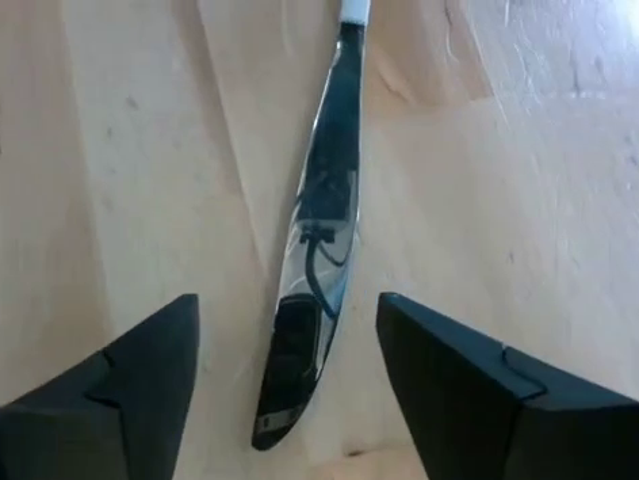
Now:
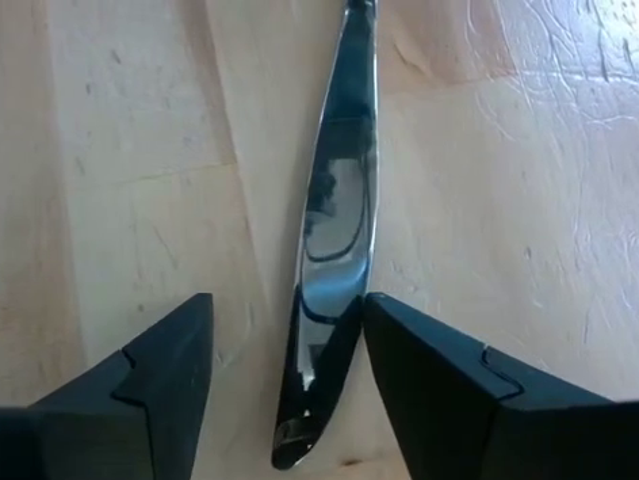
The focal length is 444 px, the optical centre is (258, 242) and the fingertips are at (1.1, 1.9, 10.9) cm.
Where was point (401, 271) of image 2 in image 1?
[393, 278]
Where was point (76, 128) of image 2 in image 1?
[100, 167]
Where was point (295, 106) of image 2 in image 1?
[292, 137]
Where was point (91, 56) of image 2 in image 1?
[112, 105]
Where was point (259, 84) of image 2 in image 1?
[260, 120]
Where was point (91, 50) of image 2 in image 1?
[112, 101]
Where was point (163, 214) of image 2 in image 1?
[179, 238]
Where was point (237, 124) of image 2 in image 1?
[241, 156]
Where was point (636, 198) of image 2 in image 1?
[611, 204]
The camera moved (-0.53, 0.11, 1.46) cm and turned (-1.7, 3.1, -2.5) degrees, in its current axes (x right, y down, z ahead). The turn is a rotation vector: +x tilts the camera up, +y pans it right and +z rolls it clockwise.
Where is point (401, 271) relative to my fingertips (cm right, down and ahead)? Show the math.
In image 1: (393, 278)
Lens distortion: small
With the camera's turn undone = (393, 278) rotated by (1.7, -3.1, 2.5) degrees = (366, 270)
Disparity in x = 366 − 401 = -35 px
Pixels from centre = 366 − 258 = 108 px
Depth = (focal length × move right − pixels from centre × move ahead) ÷ disparity = (444 × (-0.53) − 108 × 1.46) ÷ (-35) = (-235.32 − 157.68) ÷ (-35) = -393 ÷ (-35) = 11.2 cm
Right of the camera = (x − centre x) × depth ÷ focal length = (401 − 258) × 11.2 ÷ 444 = 3.6 cm
Down from the camera = (y − centre y) × depth ÷ focal length = (271 − 242) × 11.2 ÷ 444 = 0.7 cm
From the fingertips = (right, down, depth) − fingertips = (3.6, 0.7, 11.2) − (1.1, 1.9, 10.9) = (2.5, -1.2, 0.3) cm
Is that point where the fingertips would close? maybe
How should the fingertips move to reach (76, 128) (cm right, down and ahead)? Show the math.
In image 1: (100, 167)
Lens distortion: small
With the camera's turn undone = (100, 167) rotated by (1.7, -3.1, 2.5) degrees = (75, 144)
Disparity in y = 144 − 128 = 16 px
Pixels from centre = 144 − 242 = -98 px
Depth = (focal length × move down − pixels from centre × move ahead) ÷ disparity = (444 × 0.11 − (-98) × 1.46) ÷ 16 = (48.84 − (-143.08)) ÷ 16 = 191.92 ÷ 16 = 12.0 cm
Right of the camera = (x − centre x) × depth ÷ focal length = (76 − 258) × 12.0 ÷ 444 = -4.9 cm
Down from the camera = (y − centre y) × depth ÷ focal length = (128 − 242) × 12.0 ÷ 444 = -3.1 cm
From the fingertips = (right, down, depth) − fingertips = (-4.9, -3.1, 12.0) − (1.1, 1.9, 10.9) = (-6.0, -5.0, 1.1) cm
Is that point where the fingertips would close? no
